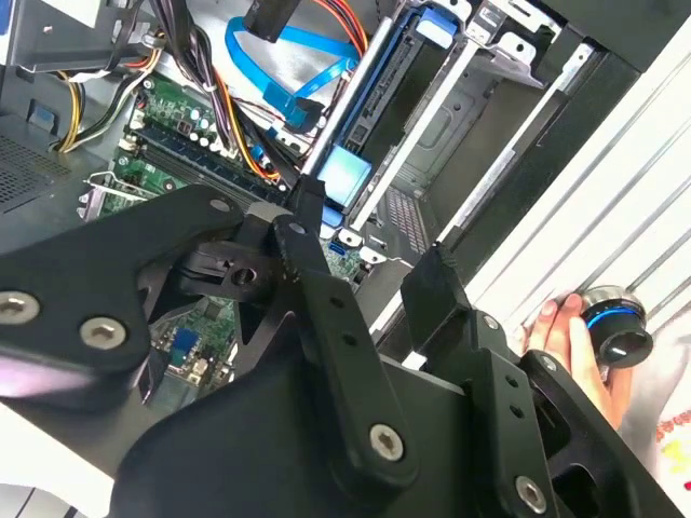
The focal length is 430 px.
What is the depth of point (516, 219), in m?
0.21
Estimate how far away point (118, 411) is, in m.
0.06
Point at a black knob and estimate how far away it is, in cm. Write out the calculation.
Pixel: (612, 315)
Edges: (606, 286), (627, 367)
Apparent size = √((627 - 606)² + (367 - 286)²) = 84 px
True size ≈ 7.7 cm
Distance from the camera = focal length · true size / apparent size = 430 · 7.7 / 84 = 39.4 cm
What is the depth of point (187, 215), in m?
0.09
